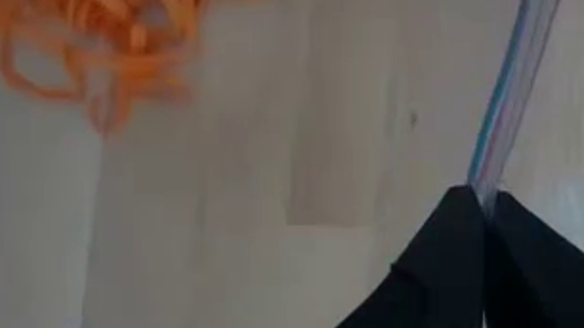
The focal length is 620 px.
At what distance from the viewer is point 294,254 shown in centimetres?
31.4

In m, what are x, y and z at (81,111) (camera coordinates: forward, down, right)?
(0.296, -0.024, -0.091)

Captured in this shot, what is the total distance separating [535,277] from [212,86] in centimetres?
24.6

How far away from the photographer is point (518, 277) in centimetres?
7.0

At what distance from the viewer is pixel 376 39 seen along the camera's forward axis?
1.003 ft

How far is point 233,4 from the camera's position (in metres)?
0.297

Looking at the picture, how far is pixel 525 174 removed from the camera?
32.1 cm

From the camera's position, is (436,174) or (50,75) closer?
(50,75)

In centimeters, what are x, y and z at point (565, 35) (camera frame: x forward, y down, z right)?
(31.5, -7.1, 15.0)

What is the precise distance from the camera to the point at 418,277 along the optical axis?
7.2cm

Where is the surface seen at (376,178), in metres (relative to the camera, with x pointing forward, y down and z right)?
(0.314, 0.007, 0.044)

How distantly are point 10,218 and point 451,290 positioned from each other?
27.0 centimetres

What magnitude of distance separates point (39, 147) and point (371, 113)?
150mm

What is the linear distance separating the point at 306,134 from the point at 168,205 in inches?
2.80

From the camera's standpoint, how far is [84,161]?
300 millimetres

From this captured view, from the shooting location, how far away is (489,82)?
1.030 feet

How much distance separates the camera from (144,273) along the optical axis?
308 millimetres

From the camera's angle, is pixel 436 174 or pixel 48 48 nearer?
pixel 48 48

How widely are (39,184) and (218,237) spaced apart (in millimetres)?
81

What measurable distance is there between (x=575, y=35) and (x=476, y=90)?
67 millimetres
